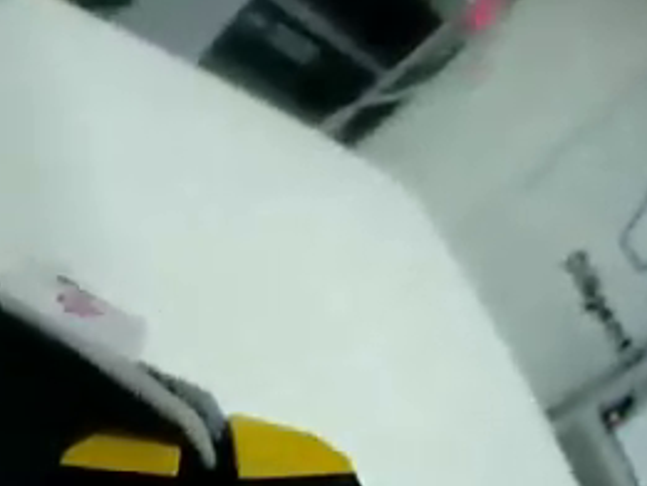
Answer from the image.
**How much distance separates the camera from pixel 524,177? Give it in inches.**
~91.4 in.

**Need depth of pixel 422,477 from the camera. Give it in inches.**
~14.9 in.

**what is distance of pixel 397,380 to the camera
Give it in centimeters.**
~44.3 cm.

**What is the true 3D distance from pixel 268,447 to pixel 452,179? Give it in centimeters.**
~248.3 cm.

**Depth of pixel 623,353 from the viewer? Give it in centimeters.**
~213.2 cm.

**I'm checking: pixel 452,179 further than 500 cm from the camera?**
No.

